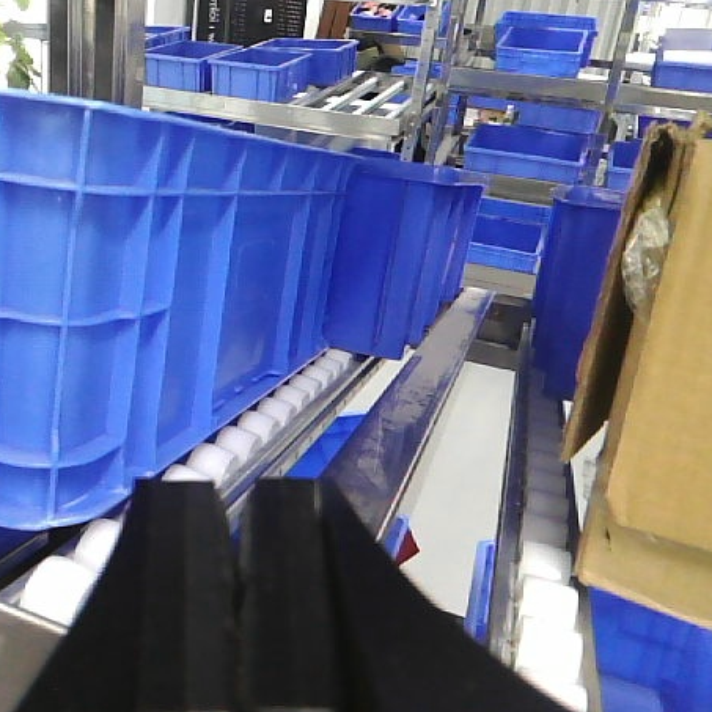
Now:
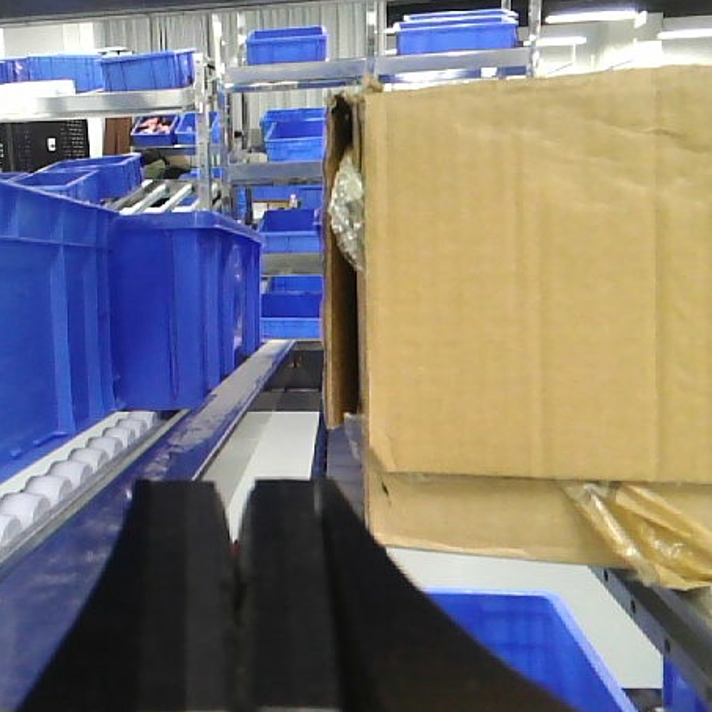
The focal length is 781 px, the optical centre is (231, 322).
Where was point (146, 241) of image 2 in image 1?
[381, 186]
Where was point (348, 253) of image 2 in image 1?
[632, 300]
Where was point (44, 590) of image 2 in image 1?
hidden
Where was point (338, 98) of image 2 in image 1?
[662, 132]
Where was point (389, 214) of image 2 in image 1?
[691, 272]
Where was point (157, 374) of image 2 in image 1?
[363, 319]
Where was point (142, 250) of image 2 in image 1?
[374, 196]
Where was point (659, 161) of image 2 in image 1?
out of view
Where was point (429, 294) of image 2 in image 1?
out of view
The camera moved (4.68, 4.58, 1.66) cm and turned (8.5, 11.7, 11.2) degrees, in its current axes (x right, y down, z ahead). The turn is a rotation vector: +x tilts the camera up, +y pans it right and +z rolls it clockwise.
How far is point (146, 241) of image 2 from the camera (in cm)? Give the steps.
In image 1: (381, 186)
Lens distortion: small
Without the rotation = (381, 186) rotated by (-8.5, -11.7, -11.2) degrees = (202, 294)
Parallax in x = 202 − 146 = 56 px
Pixels from centre = 202 − 231 = -29 px
Depth = (focal length × move right − pixels from centre × move ahead) ÷ parallax = (781 × 4.68 − (-29) × 1.66) ÷ 56 = (3655.08 − (-48.14)) ÷ 56 = 3703.22 ÷ 56 = 66.1 cm
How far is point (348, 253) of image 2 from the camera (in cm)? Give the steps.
In image 1: (632, 300)
Lens distortion: small
Without the rotation = (632, 300) rotated by (-8.5, -11.7, -11.2) degrees = (448, 356)
Parallax in y = 356 − 253 = 103 px
Pixels from centre = 356 − 322 = 34 px
Depth = (focal length × move down − pixels from centre × move ahead) ÷ parallax = (781 × 4.58 − 34 × 1.66) ÷ 103 = (3576.98 − 56.44) ÷ 103 = 3520.54 ÷ 103 = 34.2 cm
